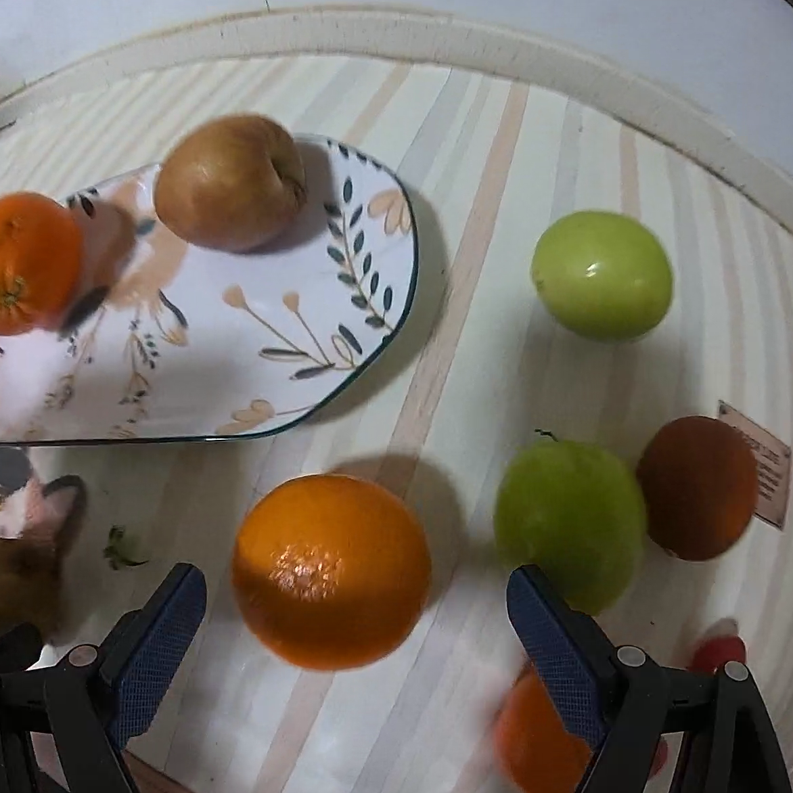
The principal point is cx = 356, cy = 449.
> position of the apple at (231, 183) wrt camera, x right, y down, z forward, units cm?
(-4.5, -10.0, 12.5)
